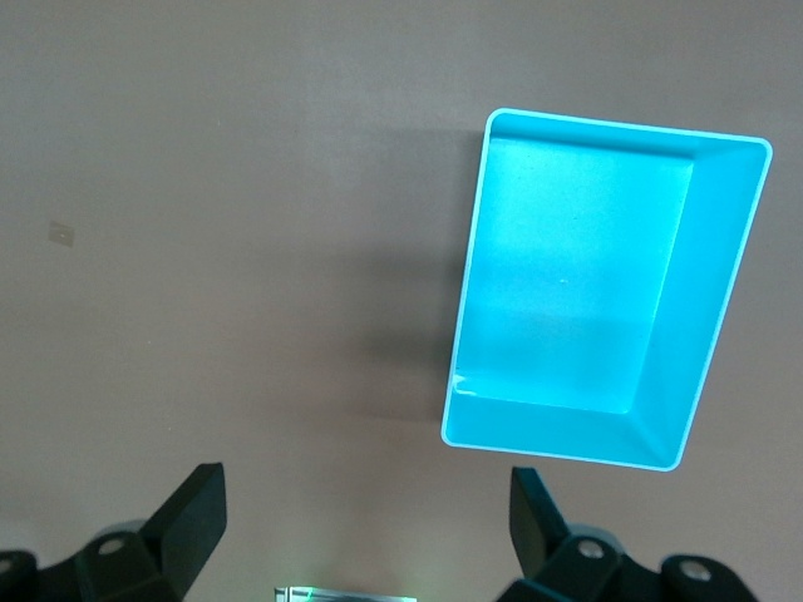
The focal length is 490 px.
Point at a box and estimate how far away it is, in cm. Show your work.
Location: (708, 290)
Edges: (582, 461), (630, 124)
Size in pixels = √((630 - 582)² + (461 - 124)²) = 340 px
Real size ≈ 32.4 cm
Depth = focal length × real size / size in pixels = 490 × 32.4 / 340 = 46.7 cm
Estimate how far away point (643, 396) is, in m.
0.55
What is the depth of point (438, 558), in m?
0.64
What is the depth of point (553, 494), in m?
0.61
